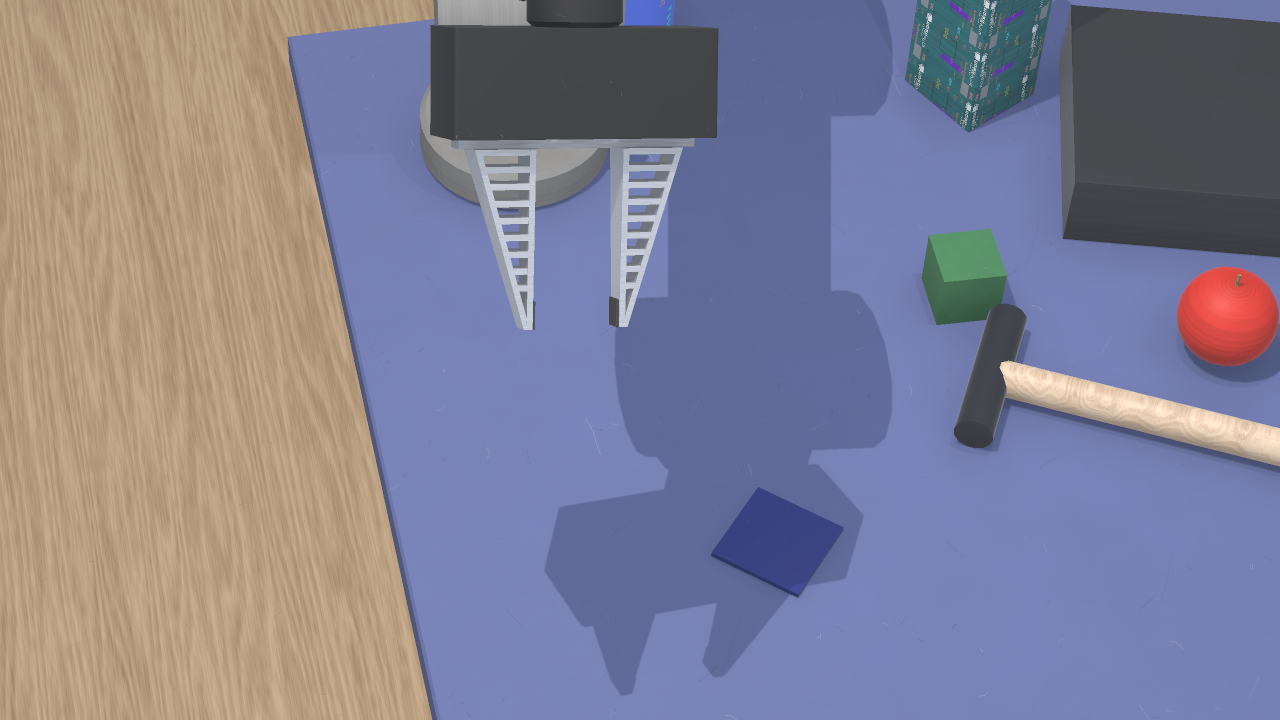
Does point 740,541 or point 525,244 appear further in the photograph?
point 740,541

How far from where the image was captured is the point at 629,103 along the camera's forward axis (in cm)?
162.4

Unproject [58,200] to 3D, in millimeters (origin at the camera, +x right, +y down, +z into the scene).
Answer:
(-597, -164, 3104)

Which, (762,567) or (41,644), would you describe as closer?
(762,567)

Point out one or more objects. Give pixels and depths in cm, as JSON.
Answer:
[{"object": "block", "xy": [963, 276], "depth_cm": 206.1}]

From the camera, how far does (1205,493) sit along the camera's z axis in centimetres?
200.3

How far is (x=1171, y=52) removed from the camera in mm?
2193

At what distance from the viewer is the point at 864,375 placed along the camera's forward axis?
2057mm

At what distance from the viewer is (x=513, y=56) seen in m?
1.600

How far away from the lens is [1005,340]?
80.65 inches

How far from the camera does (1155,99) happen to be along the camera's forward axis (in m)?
2.160

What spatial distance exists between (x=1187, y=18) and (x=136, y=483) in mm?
1154

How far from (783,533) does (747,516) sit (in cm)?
2.7

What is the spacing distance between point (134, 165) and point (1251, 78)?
1.363 metres

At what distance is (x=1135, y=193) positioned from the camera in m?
2.108

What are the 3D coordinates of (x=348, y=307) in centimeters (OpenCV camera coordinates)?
(-20.0, -3.6, 207.8)

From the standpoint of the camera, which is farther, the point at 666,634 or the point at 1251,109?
the point at 1251,109

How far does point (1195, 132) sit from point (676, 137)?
629 mm
